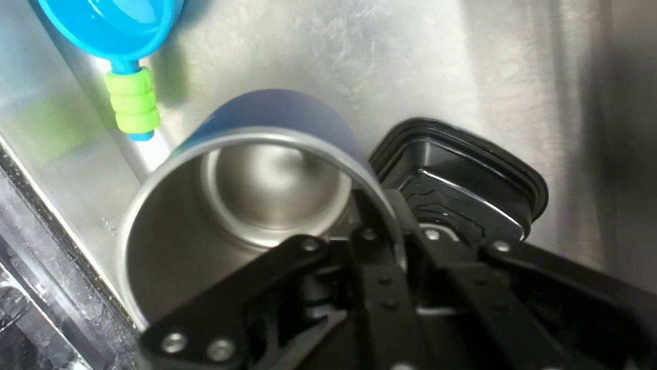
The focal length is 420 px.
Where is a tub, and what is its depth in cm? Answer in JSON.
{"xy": [474, 182], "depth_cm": 33.7}
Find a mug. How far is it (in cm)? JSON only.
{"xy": [273, 188], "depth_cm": 22.0}
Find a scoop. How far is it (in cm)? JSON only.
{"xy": [111, 12], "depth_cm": 37.2}
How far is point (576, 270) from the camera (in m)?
0.11
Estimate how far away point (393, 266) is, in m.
0.10
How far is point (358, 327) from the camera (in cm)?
9.0
